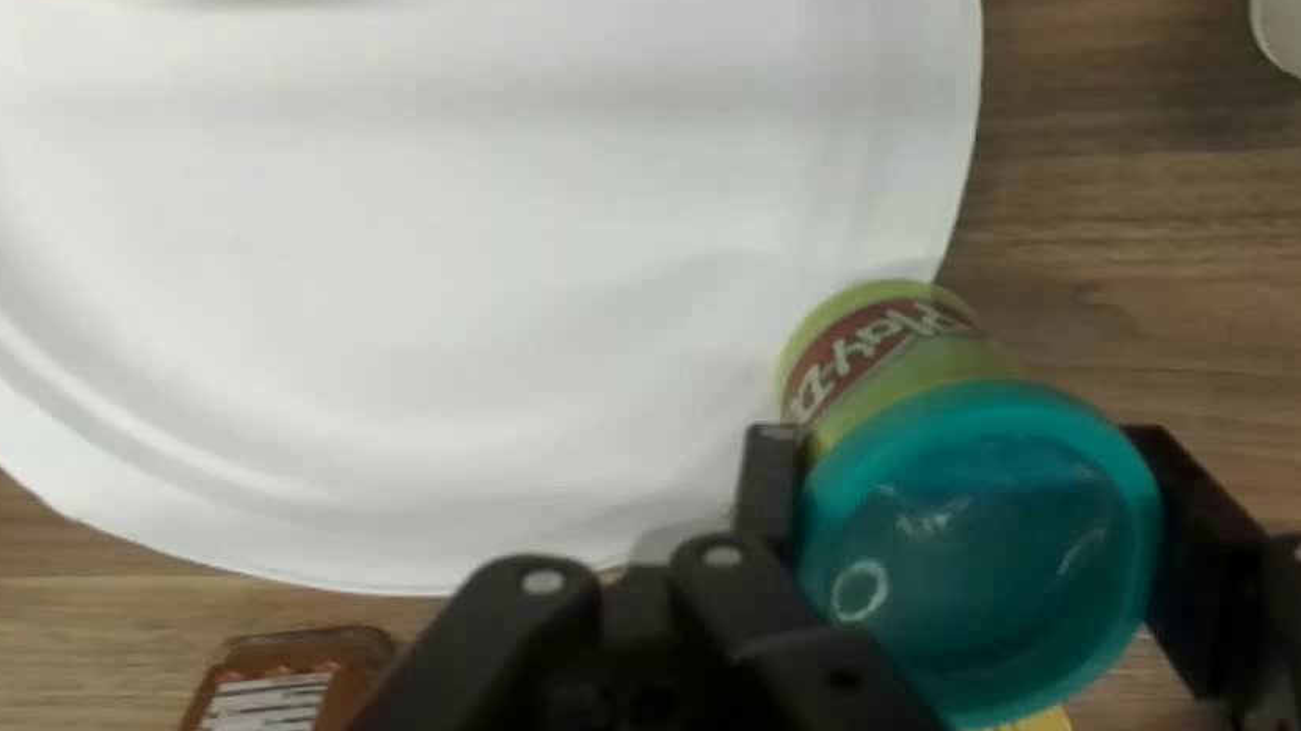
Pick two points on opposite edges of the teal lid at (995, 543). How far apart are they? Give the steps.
Physical size: about 4.6 cm
Endpoints: (859, 428), (1121, 650)
Size in pixels = sqrt((1121 - 859)^2 + (650 - 428)^2) = 343 px
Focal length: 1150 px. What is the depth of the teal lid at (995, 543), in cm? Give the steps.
Distance from the camera = focal length * physical size / size in pixels = 1150 * 4.6 / 343 = 15.4 cm
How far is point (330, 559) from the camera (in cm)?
25.2
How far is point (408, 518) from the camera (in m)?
0.255
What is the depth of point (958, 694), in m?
0.155
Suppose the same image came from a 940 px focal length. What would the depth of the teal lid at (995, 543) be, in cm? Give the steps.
Distance from the camera = focal length * physical size / size in pixels = 940 * 4.6 / 343 = 12.6 cm
